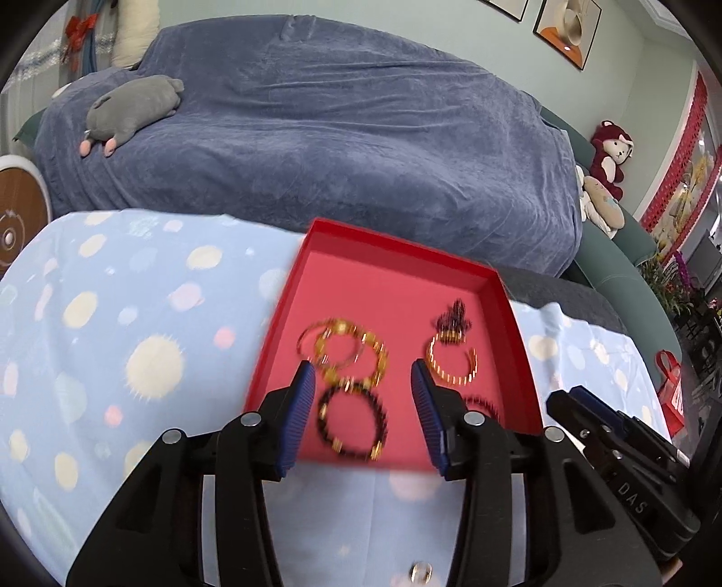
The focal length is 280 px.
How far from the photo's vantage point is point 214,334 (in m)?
0.231

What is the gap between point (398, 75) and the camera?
2.971 ft

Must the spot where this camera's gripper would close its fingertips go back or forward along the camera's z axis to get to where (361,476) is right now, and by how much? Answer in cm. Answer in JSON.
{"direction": "forward", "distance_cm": 5.0}

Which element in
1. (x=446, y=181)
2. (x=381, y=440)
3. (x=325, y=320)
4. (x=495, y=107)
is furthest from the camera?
(x=495, y=107)

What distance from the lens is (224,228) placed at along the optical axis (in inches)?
13.17

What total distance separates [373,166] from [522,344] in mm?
658

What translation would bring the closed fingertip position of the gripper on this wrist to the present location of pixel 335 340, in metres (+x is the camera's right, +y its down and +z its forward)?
(-0.025, 0.010, 0.131)

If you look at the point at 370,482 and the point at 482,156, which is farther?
the point at 482,156

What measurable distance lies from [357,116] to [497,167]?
61.7 centimetres

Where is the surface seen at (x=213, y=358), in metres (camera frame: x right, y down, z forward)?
(-0.130, 0.057, 0.216)

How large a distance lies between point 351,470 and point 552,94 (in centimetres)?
215.8

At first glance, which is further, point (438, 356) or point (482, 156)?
point (482, 156)

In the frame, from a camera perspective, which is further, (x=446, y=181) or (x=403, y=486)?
(x=446, y=181)

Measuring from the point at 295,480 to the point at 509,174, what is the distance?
125.3cm

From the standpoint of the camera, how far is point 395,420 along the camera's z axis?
8.69 inches

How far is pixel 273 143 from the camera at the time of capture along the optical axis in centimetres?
69.1

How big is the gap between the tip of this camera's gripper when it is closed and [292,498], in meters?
0.127

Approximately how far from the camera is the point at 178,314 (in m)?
0.233

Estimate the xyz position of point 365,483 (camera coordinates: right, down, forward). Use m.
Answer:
(0.003, 0.146, 0.178)

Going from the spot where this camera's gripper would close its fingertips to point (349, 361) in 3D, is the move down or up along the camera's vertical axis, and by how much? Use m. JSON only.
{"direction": "down", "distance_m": 0.028}

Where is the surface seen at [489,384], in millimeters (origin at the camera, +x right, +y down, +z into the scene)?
(139, 99, 268)

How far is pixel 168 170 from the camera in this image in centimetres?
59.4

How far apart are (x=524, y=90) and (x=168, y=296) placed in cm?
196.9

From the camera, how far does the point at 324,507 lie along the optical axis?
0.517ft

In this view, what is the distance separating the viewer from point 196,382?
0.196 metres

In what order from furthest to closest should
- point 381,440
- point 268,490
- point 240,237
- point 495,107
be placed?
1. point 495,107
2. point 240,237
3. point 381,440
4. point 268,490

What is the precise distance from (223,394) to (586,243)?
1453mm
